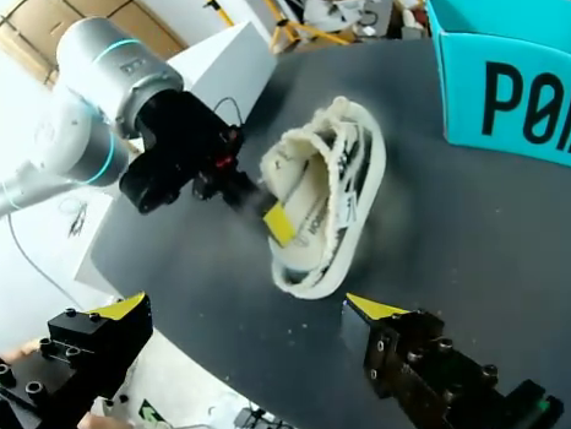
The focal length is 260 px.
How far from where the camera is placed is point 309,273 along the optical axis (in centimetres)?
24.6

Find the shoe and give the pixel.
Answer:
(332, 189)

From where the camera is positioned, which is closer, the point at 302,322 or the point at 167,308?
the point at 302,322

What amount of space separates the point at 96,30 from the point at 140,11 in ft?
5.053

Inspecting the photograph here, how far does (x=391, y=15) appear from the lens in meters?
1.217

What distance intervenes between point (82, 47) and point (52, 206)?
1.359 m

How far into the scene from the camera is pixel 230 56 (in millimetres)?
449

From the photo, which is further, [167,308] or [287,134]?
[167,308]

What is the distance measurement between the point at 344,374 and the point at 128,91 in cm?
34.7

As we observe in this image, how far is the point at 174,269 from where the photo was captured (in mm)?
395

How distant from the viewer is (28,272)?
0.900 meters

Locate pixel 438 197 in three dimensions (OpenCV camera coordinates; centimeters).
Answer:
(18.0, -1.8, 26.5)

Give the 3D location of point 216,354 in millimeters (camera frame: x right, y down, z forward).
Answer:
(-82, 181, 288)

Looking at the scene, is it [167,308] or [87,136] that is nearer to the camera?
[87,136]

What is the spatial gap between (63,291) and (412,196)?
177.0 cm

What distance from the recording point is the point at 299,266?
0.248 m

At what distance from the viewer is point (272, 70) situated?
0.568 m

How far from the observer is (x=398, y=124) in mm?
337
